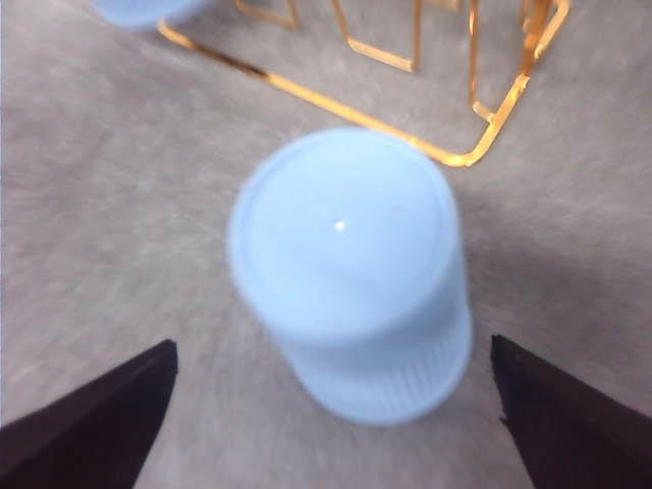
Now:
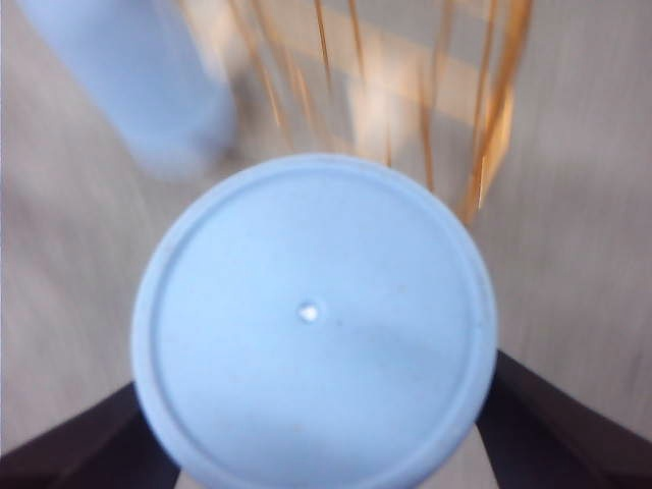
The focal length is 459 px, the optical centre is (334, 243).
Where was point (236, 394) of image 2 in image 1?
moved
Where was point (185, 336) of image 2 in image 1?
moved
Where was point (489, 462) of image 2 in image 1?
on the gripper
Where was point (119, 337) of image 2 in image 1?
[62, 246]
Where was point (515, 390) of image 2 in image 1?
on the gripper
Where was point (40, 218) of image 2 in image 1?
out of view
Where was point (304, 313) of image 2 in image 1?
moved
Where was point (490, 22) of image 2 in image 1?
out of view
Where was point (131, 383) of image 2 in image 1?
on the gripper
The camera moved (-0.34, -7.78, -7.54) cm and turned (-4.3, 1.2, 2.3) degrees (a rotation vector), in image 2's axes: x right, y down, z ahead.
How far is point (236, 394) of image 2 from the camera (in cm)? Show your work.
Match in image 1: it moved, so can't triangulate
Depth ≈ 7.5 cm
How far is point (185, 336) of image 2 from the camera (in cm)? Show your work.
Match in image 1: it moved, so can't triangulate
Depth ≈ 7.8 cm
